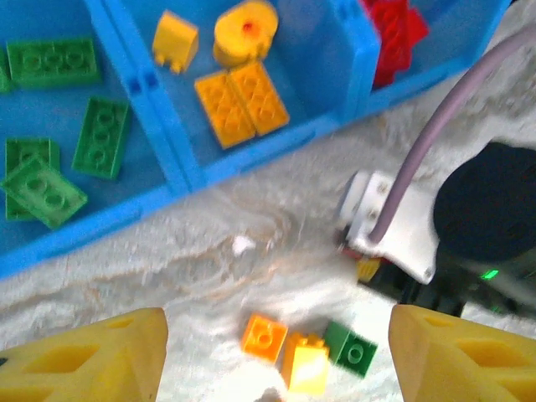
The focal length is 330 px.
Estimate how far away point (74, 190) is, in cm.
24.4
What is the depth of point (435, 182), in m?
0.364
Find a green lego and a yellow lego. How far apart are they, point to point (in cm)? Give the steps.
Green lego: pixel (99, 152), depth ≈ 27.2 cm
Yellow lego: pixel (176, 43), depth ≈ 28.8 cm
Difference across the image ≈ 11.5 cm
Depth difference = 28.8 - 27.2 = 1.6 cm
Straight-line distance = sqrt(difference across the image^2 + depth difference^2) = sqrt(11.5^2 + 1.6^2) = 11.6 cm
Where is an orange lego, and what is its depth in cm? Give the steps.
Location: (263, 338)
Edges: (245, 331), (281, 345)
Apparent span = sqrt((281 - 245)^2 + (345 - 331)^2) = 39 px
Physical span ≈ 3.5 cm
Depth = focal length * physical span / apparent span = 330 * 3.5 / 39 = 29.6 cm
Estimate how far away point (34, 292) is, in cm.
27.1
